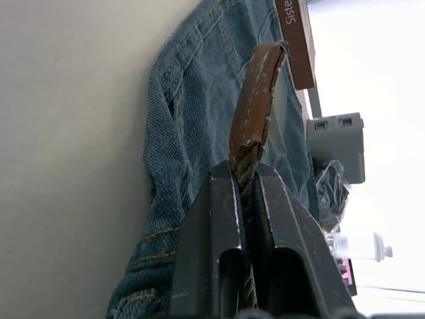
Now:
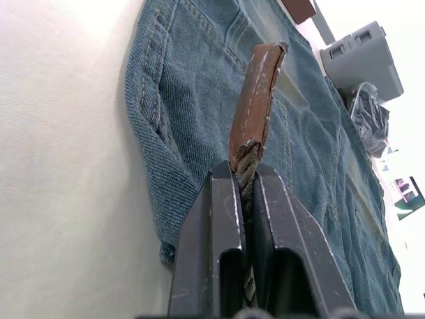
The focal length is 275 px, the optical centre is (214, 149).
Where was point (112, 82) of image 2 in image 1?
[152, 52]
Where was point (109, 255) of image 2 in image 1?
[107, 173]
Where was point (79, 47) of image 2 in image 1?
[140, 15]
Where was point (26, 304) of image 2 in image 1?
[39, 171]
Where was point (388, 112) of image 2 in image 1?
[347, 193]
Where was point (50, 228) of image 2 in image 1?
[75, 128]
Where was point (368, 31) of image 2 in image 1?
[350, 119]
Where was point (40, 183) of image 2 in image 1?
[80, 92]
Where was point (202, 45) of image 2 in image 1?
[223, 63]
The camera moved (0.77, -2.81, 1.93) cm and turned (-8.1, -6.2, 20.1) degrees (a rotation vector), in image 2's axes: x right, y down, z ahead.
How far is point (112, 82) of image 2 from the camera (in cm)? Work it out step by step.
In image 1: (152, 52)
Lens distortion: small
With the camera's turn undone = (152, 52) rotated by (8.1, 6.2, -20.1) degrees = (142, 33)
Disparity in y = 33 - 82 = -49 px
Pixels from centre = 33 - 149 = -116 px
Depth = (focal length · move down - pixels from centre · move ahead) / disparity = (275 · (-2.81) - (-116) · 1.93) / (-49) = (-772.75 - (-223.88)) / (-49) = -548.87 / (-49) = 11.2 cm
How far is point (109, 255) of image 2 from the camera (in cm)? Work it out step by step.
In image 1: (107, 173)
Lens distortion: small
With the camera's turn undone = (107, 173) rotated by (8.1, 6.2, -20.1) degrees = (148, 163)
Disparity in y = 163 - 255 = -92 px
Pixels from centre = 163 - 149 = 14 px
Depth = (focal length · move down - pixels from centre · move ahead) / disparity = (275 · (-2.81) - 14 · 1.93) / (-92) = (-772.75 - 27.02) / (-92) = -799.77 / (-92) = 8.7 cm
